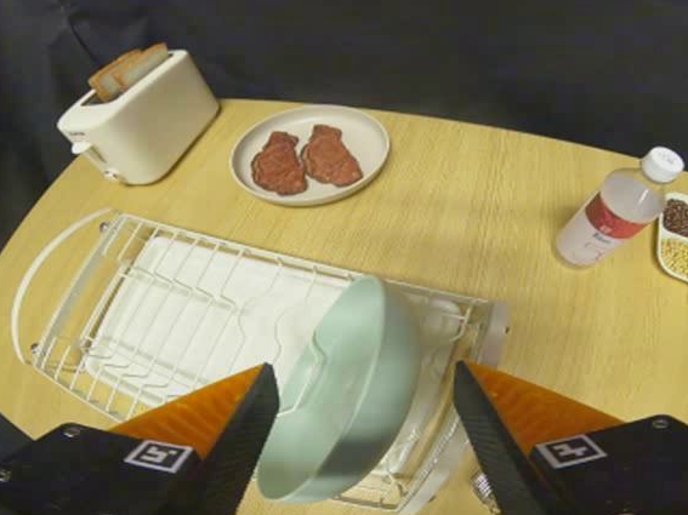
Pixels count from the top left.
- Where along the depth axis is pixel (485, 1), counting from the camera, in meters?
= 0.353
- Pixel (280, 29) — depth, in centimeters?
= 48.7
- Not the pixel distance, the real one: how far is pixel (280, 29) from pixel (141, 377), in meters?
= 0.557
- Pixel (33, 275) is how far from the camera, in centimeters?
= 46.6
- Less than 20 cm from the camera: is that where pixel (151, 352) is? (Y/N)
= N
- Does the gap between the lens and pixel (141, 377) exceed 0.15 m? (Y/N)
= Y
